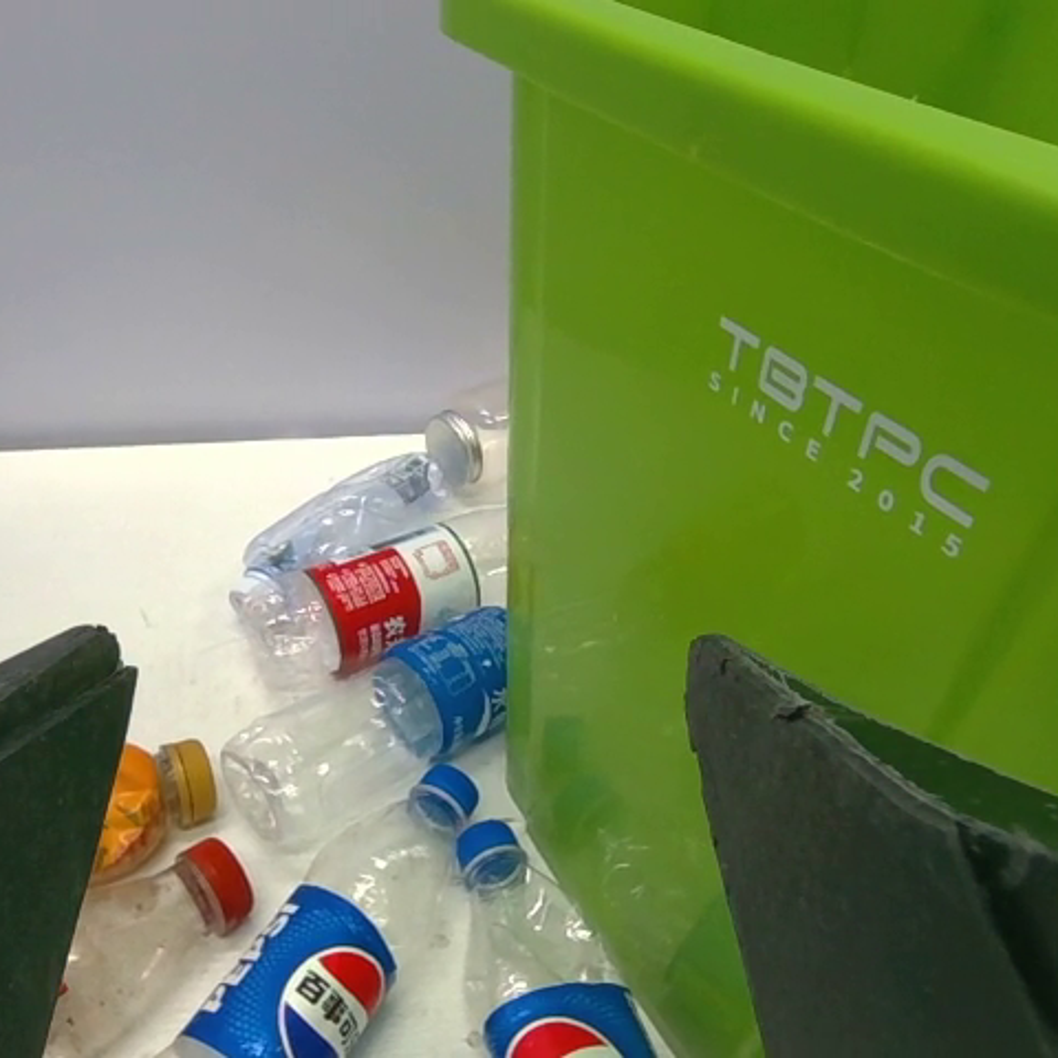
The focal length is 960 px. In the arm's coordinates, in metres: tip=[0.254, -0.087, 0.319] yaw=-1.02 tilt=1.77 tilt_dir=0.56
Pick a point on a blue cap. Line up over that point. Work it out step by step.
Blue cap: pixel (494, 858)
Spot straight below the gripper: below the picture
Error right in the picture ~ 0.038 m
Error up in the picture ~ 0.150 m
Picture right, in the arm's axes = (cos(yaw), sin(yaw)) = (cos(-1.02), sin(-1.02)) = (0.523, -0.852)
Picture up, in the arm's axes = (-sin(yaw), cos(yaw)) = (0.852, 0.523)
Move = error right * picture right + error up * picture up = 0.038 * (0.523, -0.852) + 0.150 * (0.852, 0.523) = (0.148, 0.046) m
Goal = tip + move = (0.254, -0.087) + (0.148, 0.046) = (0.402, -0.041) m
Length of the move = sqrt(0.148**2 + 0.046**2) = 0.155 m
Already lined up (within 0.02 m)? 0.155 >= 0.02, so no
